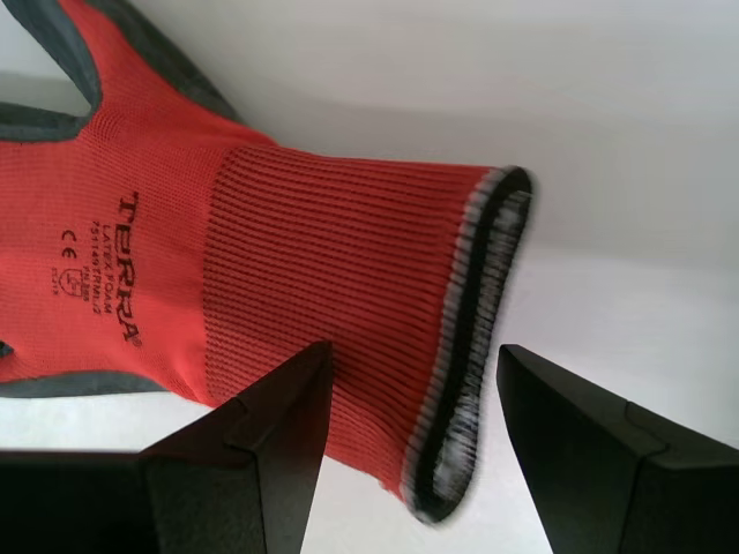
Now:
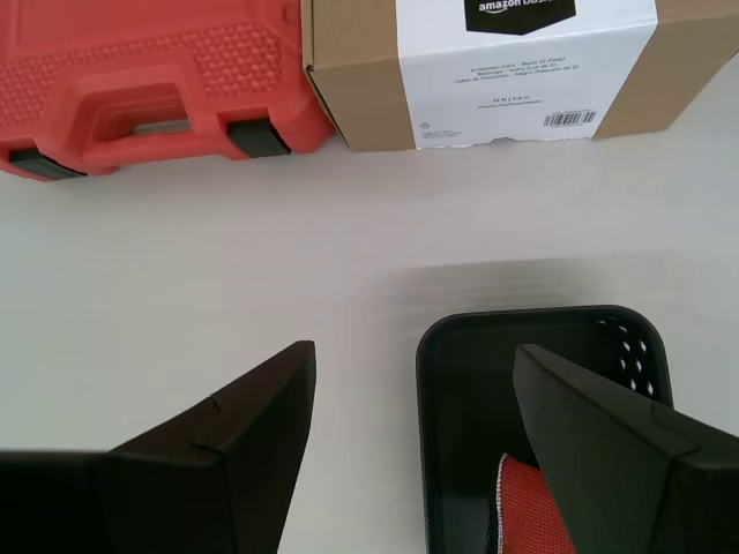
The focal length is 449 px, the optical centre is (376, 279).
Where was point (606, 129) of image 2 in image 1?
out of view
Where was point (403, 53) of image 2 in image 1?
out of view
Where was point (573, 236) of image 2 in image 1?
out of view
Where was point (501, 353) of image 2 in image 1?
out of view
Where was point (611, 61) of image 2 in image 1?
out of view
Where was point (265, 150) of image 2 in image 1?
out of view
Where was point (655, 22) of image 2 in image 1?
out of view
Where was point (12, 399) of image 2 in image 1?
out of view
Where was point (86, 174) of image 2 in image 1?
out of view
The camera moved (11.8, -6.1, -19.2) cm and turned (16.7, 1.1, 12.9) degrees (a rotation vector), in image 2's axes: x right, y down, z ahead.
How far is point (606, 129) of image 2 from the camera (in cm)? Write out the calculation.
Same point in image 1: out of view, so can't triangulate
Estimated depth ≈ 29.9 cm
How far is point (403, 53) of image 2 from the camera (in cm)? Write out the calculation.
Same point in image 1: out of view, so can't triangulate
Estimated depth ≈ 22.4 cm
